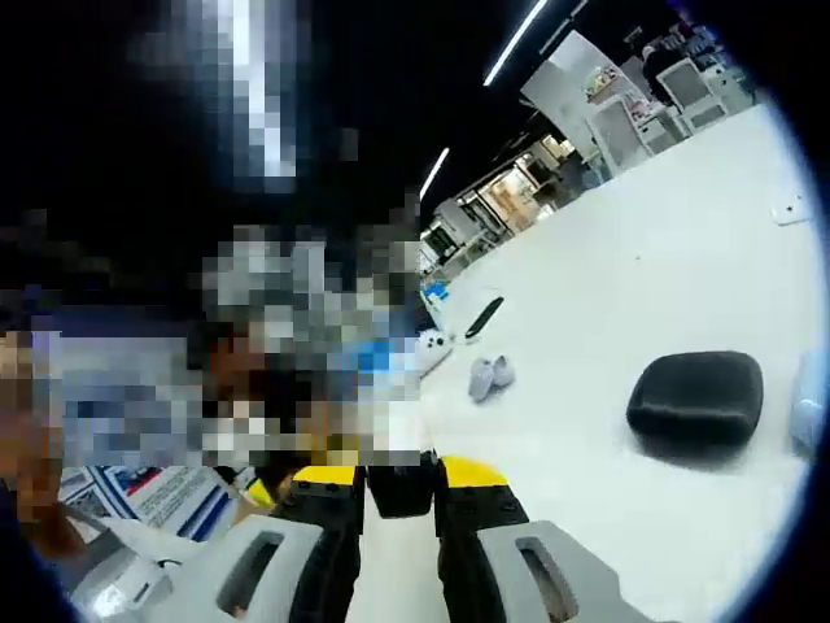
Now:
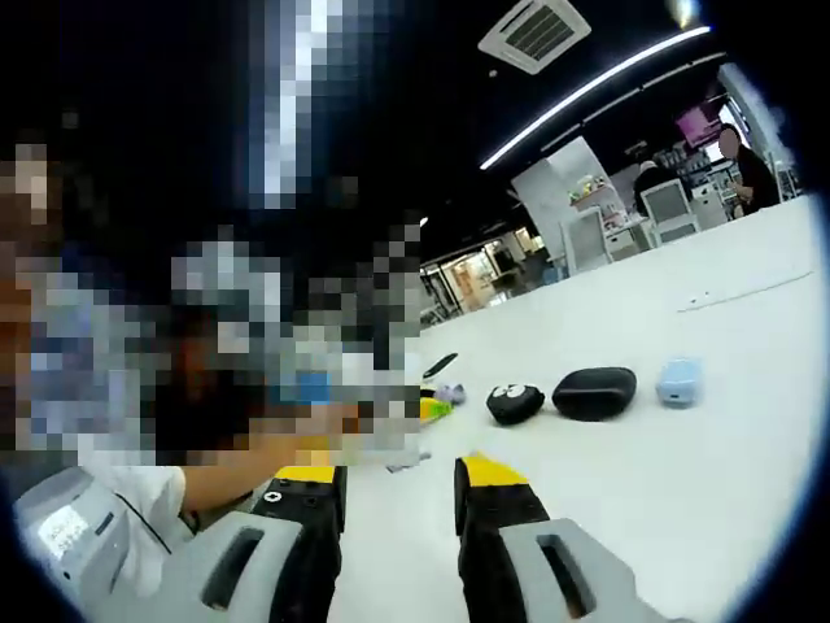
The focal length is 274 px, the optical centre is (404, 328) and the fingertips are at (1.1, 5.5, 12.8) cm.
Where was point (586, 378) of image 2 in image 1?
[687, 379]
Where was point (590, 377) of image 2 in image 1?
[693, 377]
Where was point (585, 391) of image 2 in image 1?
[685, 415]
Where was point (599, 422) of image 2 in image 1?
[703, 464]
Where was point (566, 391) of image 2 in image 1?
[652, 407]
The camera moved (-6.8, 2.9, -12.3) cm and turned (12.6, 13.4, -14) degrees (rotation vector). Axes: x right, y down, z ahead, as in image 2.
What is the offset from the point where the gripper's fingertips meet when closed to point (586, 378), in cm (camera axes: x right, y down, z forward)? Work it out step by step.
In image 1: (687, 379)
Lens distortion: too large to triangulate
Estimated depth ~ 22.4 cm
Right of the camera ~ 18.0 cm
Down from the camera ~ 4.9 cm
Offset = (right, down, depth) - fingertips = (18.0, 4.9, 22.4) - (1.1, 5.5, 12.8) = (16.9, -0.6, 9.6) cm
Would the fingertips close on that exact spot? no
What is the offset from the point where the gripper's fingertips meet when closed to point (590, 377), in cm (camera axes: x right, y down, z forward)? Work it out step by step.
In image 1: (693, 377)
Lens distortion: too large to triangulate
Estimated depth ~ 22.1 cm
Right of the camera ~ 18.3 cm
Down from the camera ~ 4.8 cm
Offset = (right, down, depth) - fingertips = (18.3, 4.8, 22.1) - (1.1, 5.5, 12.8) = (17.2, -0.7, 9.3) cm
Would the fingertips close on that exact spot? no
